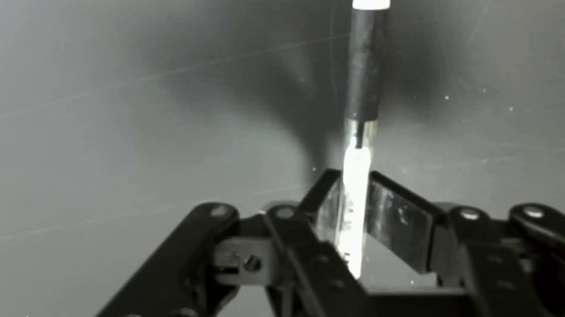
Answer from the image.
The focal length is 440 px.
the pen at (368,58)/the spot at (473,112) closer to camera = pen at (368,58)
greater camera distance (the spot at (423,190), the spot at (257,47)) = spot at (423,190)
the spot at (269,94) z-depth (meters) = 0.186
